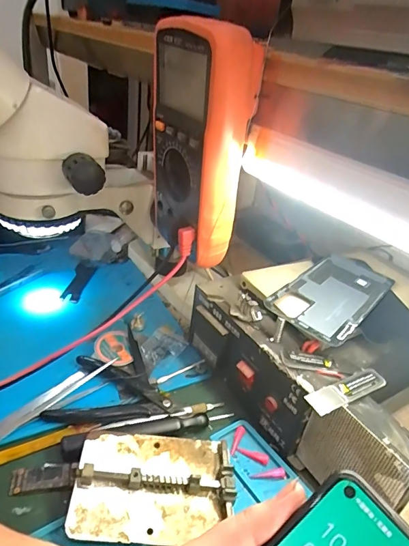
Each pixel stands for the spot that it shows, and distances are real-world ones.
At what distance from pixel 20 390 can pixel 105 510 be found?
144 mm

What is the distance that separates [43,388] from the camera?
1.261 feet

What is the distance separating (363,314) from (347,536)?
0.218 metres

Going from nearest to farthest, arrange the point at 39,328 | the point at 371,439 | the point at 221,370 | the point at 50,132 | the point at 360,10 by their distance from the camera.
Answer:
the point at 360,10 → the point at 371,439 → the point at 50,132 → the point at 221,370 → the point at 39,328

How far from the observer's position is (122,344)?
1.422 feet

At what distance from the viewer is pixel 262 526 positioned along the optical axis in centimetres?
18.1

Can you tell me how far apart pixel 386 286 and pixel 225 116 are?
24.8cm

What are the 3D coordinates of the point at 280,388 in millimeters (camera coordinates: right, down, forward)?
(62, 94, 332)

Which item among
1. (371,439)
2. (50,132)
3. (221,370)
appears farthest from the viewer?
(221,370)

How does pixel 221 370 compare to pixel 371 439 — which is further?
pixel 221 370

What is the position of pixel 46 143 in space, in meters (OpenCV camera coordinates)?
(-0.138, -0.113, 0.357)

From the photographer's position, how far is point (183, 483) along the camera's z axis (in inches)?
12.01

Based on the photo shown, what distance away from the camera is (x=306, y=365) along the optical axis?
12.85 inches

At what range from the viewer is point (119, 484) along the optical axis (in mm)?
299

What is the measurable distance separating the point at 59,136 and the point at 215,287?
0.664ft

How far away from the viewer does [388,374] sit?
0.386 m

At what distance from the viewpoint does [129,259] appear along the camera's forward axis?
612mm

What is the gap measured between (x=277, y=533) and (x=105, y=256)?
475mm

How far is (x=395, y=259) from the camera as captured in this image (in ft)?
1.822

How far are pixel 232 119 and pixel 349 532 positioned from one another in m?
0.245

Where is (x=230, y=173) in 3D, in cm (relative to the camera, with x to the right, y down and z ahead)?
(2.0, -7.5, 30.7)

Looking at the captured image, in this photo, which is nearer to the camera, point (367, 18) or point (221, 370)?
point (367, 18)

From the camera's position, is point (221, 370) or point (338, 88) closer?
point (338, 88)
